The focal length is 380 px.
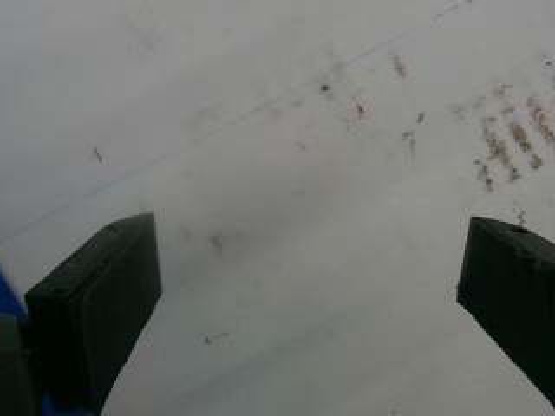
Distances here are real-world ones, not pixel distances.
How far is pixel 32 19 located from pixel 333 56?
4.62 inches

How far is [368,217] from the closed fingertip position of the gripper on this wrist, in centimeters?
5.6

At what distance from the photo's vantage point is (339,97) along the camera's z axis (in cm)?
15.4

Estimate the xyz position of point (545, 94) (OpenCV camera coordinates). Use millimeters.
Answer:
(115, -49, 162)

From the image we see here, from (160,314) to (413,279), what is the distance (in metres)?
0.110

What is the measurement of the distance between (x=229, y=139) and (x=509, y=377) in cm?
16.6

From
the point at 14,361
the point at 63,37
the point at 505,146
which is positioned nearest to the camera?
the point at 14,361

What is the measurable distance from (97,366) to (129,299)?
1.7 centimetres

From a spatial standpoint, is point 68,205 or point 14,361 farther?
point 68,205

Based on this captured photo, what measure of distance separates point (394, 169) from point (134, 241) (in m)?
0.113

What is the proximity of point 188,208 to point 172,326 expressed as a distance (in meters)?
0.051

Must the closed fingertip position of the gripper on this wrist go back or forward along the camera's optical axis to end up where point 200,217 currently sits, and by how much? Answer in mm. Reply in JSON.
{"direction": "forward", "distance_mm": 40}

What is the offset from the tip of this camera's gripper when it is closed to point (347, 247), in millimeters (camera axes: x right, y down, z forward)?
(22, 9, 47)

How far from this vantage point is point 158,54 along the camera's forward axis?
0.479 feet

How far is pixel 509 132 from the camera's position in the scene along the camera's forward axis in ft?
0.533

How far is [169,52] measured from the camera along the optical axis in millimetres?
146

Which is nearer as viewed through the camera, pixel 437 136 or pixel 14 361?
pixel 14 361

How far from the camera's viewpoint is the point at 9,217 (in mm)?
147

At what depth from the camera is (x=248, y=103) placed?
15.1cm

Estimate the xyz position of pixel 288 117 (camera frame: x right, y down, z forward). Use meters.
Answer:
(0.005, -0.037, 0.153)

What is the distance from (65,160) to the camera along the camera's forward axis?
5.79 inches

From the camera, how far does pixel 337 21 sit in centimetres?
15.1

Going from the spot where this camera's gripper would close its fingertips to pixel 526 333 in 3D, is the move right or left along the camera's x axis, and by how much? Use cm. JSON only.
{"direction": "right", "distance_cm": 4.2}

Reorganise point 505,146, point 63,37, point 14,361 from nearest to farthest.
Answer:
point 14,361, point 63,37, point 505,146

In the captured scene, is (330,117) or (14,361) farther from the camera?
(330,117)

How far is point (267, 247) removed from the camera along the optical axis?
0.158 meters

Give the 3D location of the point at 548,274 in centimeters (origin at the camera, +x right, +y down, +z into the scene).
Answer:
(5.0, 1.2, 7.0)
